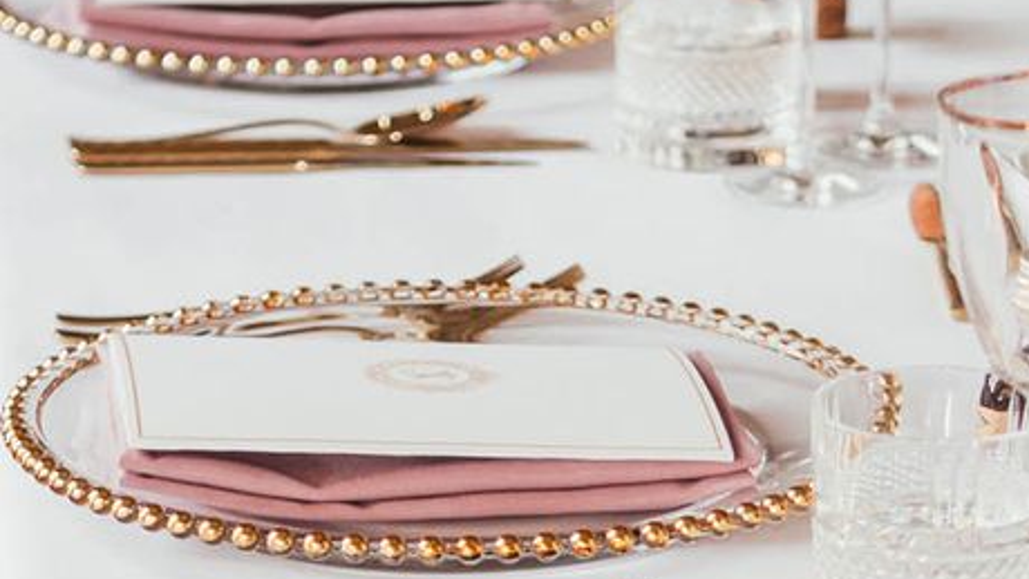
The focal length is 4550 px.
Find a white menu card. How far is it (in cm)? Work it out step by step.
Position in the image: (412, 401)
Opposite edges: (112, 387), (716, 410)
Size in the image = √((716 - 112)² + (410 - 387)²) = 604 px
True size ≈ 21.6 cm
Distance = focal length × true size / size in the image = 4550 × 21.6 / 604 = 162.7 cm
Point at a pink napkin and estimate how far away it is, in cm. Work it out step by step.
Position in the image: (441, 481)
Opposite edges: (124, 486), (754, 472)
Size in the image = √((754 - 124)² + (486 - 472)²) = 630 px
True size ≈ 22.0 cm
Distance = focal length × true size / size in the image = 4550 × 22.0 / 630 = 158.9 cm
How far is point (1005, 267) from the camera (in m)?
1.424
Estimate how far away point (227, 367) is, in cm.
164.9
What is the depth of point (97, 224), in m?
1.947
